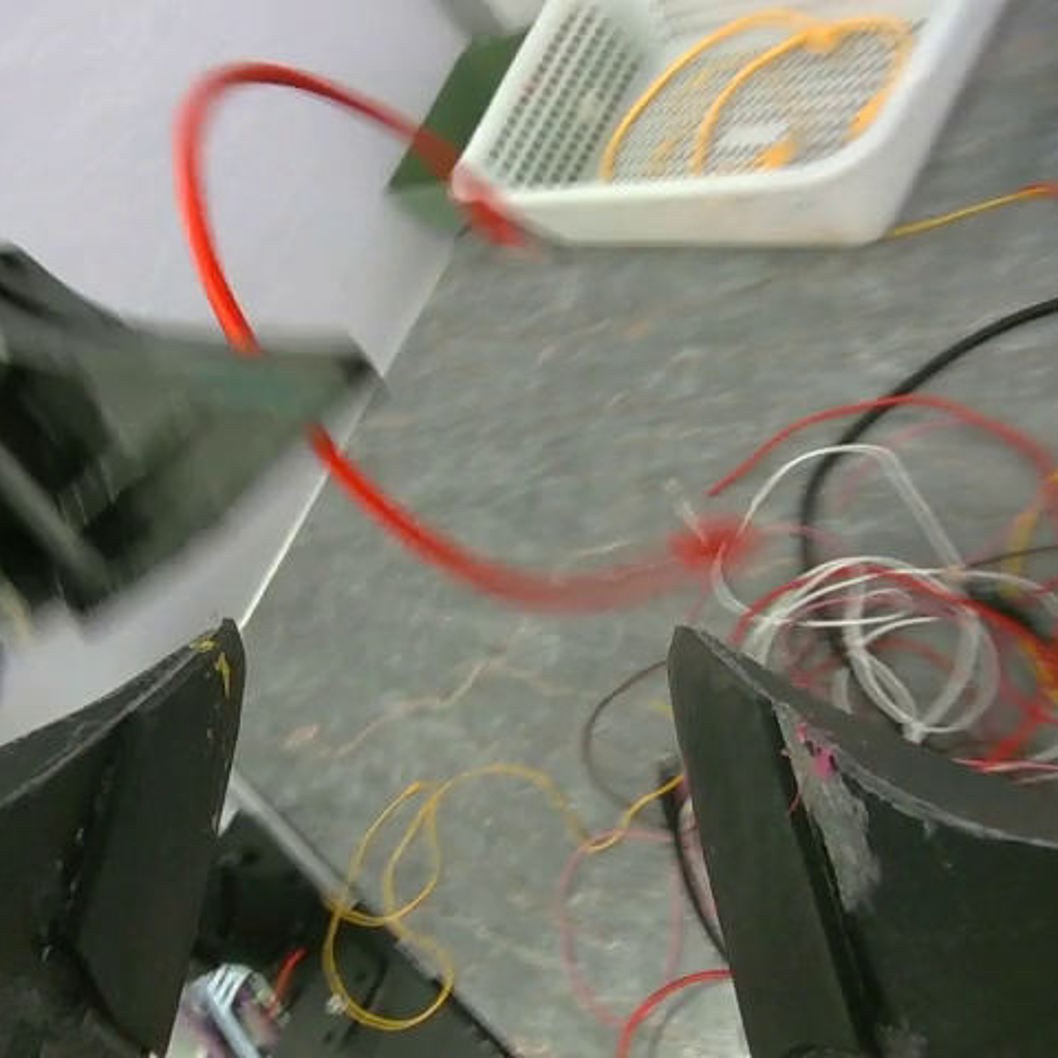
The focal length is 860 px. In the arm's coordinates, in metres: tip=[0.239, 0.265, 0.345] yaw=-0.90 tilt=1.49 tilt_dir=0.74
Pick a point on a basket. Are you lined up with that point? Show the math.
Basket: at (787, 170)
Going straight down, the gripper lands at: (941, 917)
Error right in the picture: about 0.053 m, ignoring height (the point only appears left of the landing spot because of the viewpoint)
Error up in the picture: about 0.342 m
Picture right, in the arm's axes = (cos(yaw), sin(yaw)) = (cos(-0.90), sin(-0.90)) = (0.622, -0.783)
Picture up, in the arm's axes = (-sin(yaw), cos(yaw)) = (0.783, 0.622)
Move = error right * picture right + error up * picture up = 0.053 * (0.622, -0.783) + 0.342 * (0.783, 0.622) = (0.301, 0.171) m
Target = tip + move = (0.239, 0.265) + (0.301, 0.171) = (0.540, 0.436) m
Distance to move = sqrt(0.301^2 + 0.171^2) = 0.346 m
Lined up (within 0.02 m)? 0.346 >= 0.02, so no
